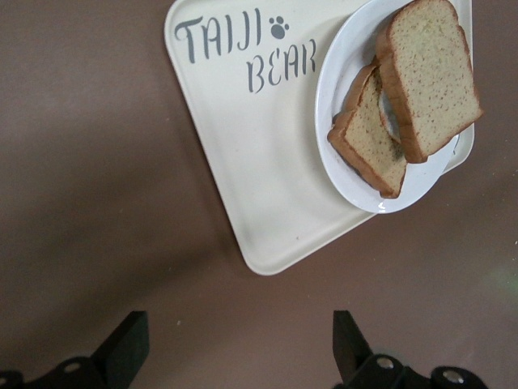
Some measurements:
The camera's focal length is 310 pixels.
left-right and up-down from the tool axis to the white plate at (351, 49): right 10 cm, then up 19 cm
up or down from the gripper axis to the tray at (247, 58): up
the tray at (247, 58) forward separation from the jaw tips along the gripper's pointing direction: 13 cm
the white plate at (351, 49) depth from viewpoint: 31 cm
